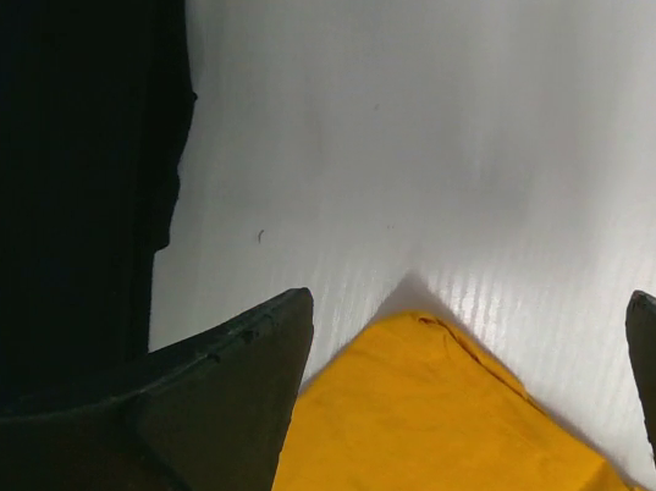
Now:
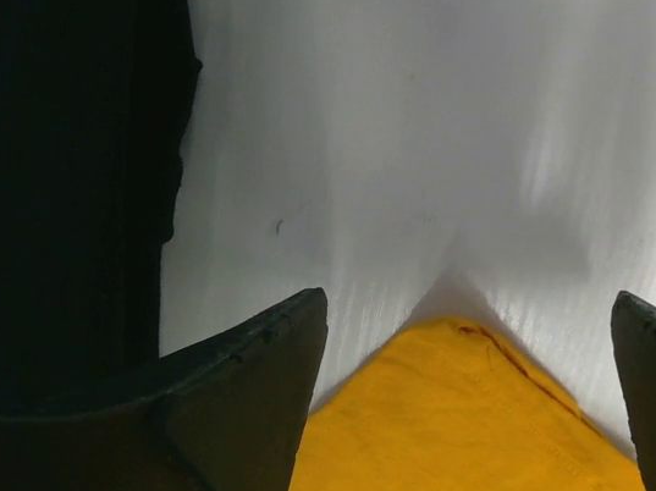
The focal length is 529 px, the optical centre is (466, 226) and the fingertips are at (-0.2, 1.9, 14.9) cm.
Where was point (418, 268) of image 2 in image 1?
[383, 270]
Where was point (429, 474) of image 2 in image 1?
[394, 457]
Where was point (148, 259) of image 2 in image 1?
[145, 264]
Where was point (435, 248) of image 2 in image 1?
[398, 252]
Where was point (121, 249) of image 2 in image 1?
[126, 254]
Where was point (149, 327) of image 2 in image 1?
[143, 327]
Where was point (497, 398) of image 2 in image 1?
[454, 384]
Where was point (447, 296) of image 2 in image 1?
[408, 294]
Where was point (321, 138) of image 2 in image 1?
[300, 159]
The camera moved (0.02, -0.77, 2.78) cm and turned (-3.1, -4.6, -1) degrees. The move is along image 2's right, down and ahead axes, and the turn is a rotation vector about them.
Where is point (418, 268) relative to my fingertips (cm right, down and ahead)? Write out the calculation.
Match in image 1: (383, 270)
Lens distortion: small
With the camera's turn undone = (383, 270) rotated by (3.1, 4.6, 1) degrees = (426, 240)
Shift in y = 240 - 268 = -28 px
Pixels from centre = 240 - 226 = 14 px
Depth = (focal length * move down - pixels from centre * move ahead) / shift = (529 * (-0.77) - 14 * 2.78) / (-28) = (-407.33 - 38.92) / (-28) = -446.25 / (-28) = 15.9 cm
Right of the camera = (x - centre x) * depth / focal length = (418 - 466) * 15.9 / 529 = -1.4 cm
Down from the camera = (y - centre y) * depth / focal length = (268 - 226) * 15.9 / 529 = 1.3 cm
Offset = (right, down, depth) - fingertips = (-1.4, 1.3, 15.9) - (-0.2, 1.9, 14.9) = (-1.2, -0.6, 1.0) cm
If I closed now, would that point be between the fingertips? maybe
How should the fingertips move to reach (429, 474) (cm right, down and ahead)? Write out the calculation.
Match in image 1: (394, 457)
Lens distortion: small
With the camera's turn undone = (394, 457) rotated by (3.1, 4.6, 1) degrees = (434, 421)
Shift in y = 421 - 474 = -53 px
Pixels from centre = 421 - 226 = 195 px
Depth = (focal length * move down - pixels from centre * move ahead) / shift = (529 * (-0.77) - 195 * 2.78) / (-53) = (-407.33 - 542.1) / (-53) = -949.43 / (-53) = 17.9 cm
Right of the camera = (x - centre x) * depth / focal length = (429 - 466) * 17.9 / 529 = -1.3 cm
Down from the camera = (y - centre y) * depth / focal length = (474 - 226) * 17.9 / 529 = 8.4 cm
Offset = (right, down, depth) - fingertips = (-1.3, 8.4, 17.9) - (-0.2, 1.9, 14.9) = (-1.1, 6.5, 3.0) cm
If I closed now, would that point be between the fingertips? no
